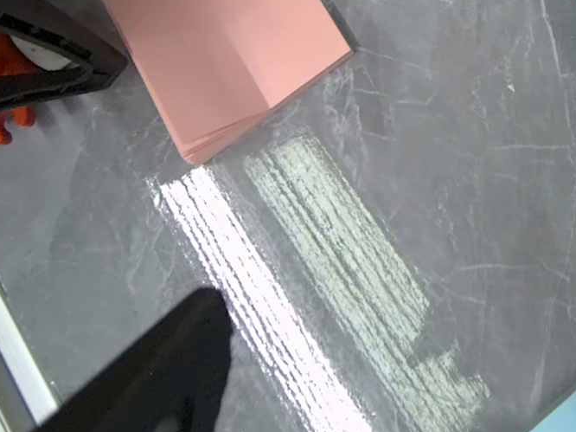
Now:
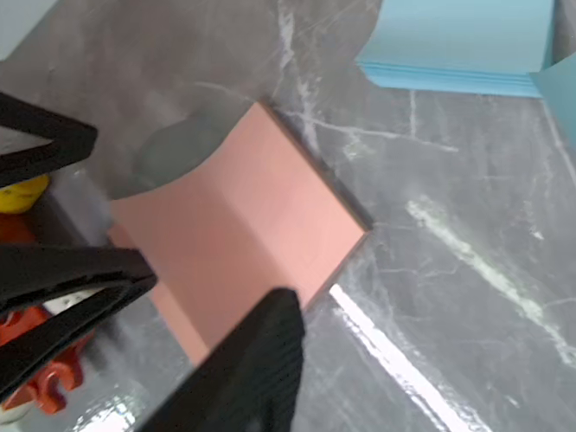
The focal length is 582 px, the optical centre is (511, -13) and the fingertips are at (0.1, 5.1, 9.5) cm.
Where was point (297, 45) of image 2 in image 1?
out of view
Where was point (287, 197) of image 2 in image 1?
[277, 7]
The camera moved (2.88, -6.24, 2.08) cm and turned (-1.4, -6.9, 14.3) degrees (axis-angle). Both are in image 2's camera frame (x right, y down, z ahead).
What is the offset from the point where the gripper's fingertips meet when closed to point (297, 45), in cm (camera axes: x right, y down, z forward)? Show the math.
Match in image 1: out of view, so can't triangulate
Depth by eye ≈ 27.6 cm
Right of the camera ≈ -10.1 cm
Down from the camera ≈ 2.6 cm
From the fingertips = (right, down, depth) − fingertips = (-10.1, 2.6, 27.6) − (0.1, 5.1, 9.5) = (-10.2, -2.5, 18.1) cm
Between the fingers? no
